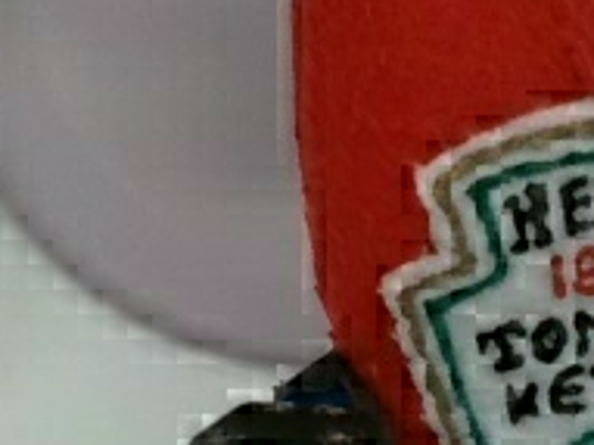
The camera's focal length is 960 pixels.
Locate the plate and estimate the distance from the camera (cm).
(113, 122), 32.0 centimetres

what is distance of the spot at pixel (567, 225) to the camera
About 12.6 centimetres

Between the spot at pixel (461, 244) and the spot at pixel (35, 421), how far is it?
About 25.0 centimetres

